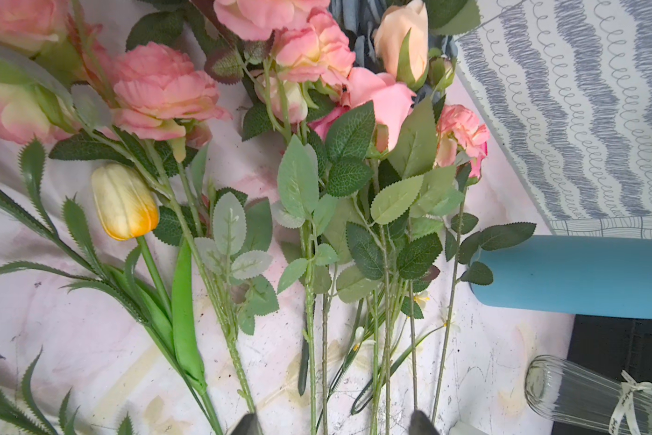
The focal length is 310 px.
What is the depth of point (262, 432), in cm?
26.7
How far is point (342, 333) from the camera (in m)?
0.326
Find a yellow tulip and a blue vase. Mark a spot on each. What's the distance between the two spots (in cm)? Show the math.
Yellow tulip: at (124, 197), depth ~ 18.8 cm
Blue vase: at (613, 277), depth ~ 32.4 cm
Gap in the image plane ~ 41.8 cm
Depth gap = 32.4 - 18.8 = 13.6 cm
Total distance = sqrt(gap in the image plane**2 + depth gap**2) = sqrt(41.8**2 + 13.6**2) = 44.0 cm
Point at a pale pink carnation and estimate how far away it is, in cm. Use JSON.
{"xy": [258, 6], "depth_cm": 16.3}
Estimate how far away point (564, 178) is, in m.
0.542
